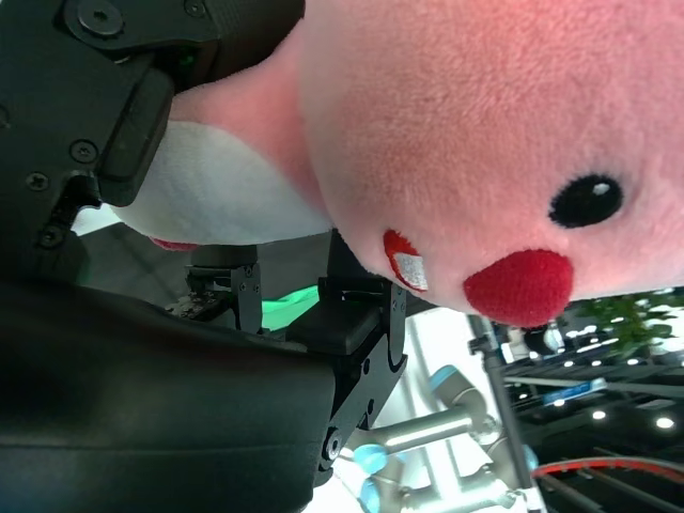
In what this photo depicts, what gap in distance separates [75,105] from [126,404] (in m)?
0.046

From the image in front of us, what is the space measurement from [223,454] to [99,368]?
22 millimetres

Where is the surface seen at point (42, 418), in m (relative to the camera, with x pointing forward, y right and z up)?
(0.050, -0.036, -0.019)

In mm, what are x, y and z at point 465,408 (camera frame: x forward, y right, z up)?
(1166, 334, -415)

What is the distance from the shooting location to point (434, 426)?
1.105 meters

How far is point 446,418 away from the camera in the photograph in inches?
44.25

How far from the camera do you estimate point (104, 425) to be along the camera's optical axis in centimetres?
5.2

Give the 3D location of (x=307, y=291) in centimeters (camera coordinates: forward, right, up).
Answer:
(81.4, -7.2, -6.1)

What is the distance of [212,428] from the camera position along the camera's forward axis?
6.1cm

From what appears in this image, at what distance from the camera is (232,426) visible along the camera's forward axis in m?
0.064

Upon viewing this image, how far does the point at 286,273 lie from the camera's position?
2.647 feet

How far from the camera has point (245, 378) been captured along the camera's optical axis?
0.221ft

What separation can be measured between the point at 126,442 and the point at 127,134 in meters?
0.048

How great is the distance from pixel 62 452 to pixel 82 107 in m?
0.050

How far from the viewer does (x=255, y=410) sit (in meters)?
0.067

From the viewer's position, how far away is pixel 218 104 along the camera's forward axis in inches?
3.19
